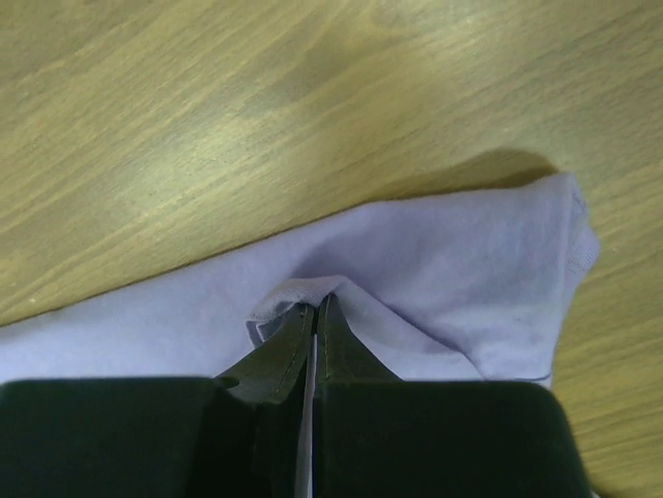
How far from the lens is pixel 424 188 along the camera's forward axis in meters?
0.156

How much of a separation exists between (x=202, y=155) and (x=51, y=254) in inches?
3.48

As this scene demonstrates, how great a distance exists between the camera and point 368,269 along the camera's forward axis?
0.539ft

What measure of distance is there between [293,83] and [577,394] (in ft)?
0.605

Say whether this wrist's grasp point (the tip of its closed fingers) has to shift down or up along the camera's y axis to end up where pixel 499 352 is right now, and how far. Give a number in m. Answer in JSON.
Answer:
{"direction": "down", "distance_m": 0.021}

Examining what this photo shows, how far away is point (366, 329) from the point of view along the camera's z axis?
166mm

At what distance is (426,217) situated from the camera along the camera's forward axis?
15.2cm

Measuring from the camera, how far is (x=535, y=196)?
0.140 metres

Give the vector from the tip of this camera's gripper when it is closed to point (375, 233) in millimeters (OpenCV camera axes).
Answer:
(21, -26, 10)

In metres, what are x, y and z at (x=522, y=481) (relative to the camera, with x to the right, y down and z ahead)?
(0.013, 0.016, 0.029)

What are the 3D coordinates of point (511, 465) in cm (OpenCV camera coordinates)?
(1.3, 1.5, 2.9)

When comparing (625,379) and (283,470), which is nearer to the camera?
(283,470)

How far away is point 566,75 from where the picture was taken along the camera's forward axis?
137 mm

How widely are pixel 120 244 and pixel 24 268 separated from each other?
0.169 feet

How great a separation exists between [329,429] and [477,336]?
14.5 cm

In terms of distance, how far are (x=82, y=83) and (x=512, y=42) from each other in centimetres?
15.4

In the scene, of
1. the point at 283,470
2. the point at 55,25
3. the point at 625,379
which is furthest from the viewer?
the point at 625,379

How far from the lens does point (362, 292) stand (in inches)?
6.47

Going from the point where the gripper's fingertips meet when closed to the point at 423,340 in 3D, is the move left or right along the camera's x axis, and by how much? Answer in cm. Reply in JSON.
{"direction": "right", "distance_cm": 4.2}

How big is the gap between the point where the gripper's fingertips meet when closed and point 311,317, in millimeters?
32

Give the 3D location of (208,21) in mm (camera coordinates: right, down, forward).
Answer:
(-43, -79, 139)

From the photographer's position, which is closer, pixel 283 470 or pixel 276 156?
pixel 283 470

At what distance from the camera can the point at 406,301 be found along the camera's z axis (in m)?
0.164

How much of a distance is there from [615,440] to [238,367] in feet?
0.675

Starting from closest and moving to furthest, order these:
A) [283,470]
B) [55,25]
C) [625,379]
[283,470], [55,25], [625,379]

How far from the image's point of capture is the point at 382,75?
0.142 metres

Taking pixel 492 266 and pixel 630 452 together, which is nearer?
pixel 492 266
